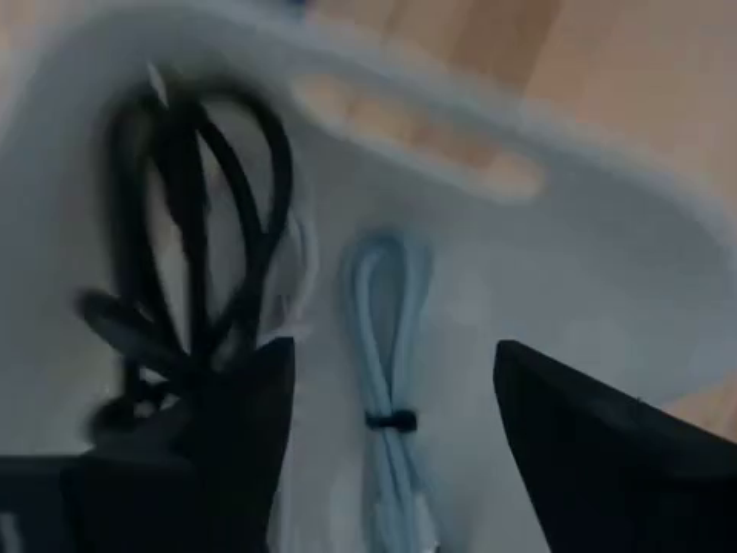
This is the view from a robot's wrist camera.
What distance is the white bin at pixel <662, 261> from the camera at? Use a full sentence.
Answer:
Looking through the camera, the white bin at pixel <662, 261> is about 6.3 inches away.
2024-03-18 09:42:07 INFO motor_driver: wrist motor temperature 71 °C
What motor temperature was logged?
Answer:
The logged wrist motor temperature was 71 °C.
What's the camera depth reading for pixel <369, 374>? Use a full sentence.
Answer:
Seen from the camera, pixel <369, 374> lies at a depth of 6.0 inches.
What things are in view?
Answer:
A pale bin holding bundled cables, a wooden surface beneath it, and dark gripper fingers.
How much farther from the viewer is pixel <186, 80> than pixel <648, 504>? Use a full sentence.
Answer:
Along the depth axis, pixel <186, 80> lies beyond pixel <648, 504> by 3.0 inches.
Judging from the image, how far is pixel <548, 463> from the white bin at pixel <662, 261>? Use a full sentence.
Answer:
From pixel <548, 463> to the white bin at pixel <662, 261> it is 4.2 inches.
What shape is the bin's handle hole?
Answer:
Long rounded slot
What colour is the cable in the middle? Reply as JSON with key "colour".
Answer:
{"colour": "light blue"}
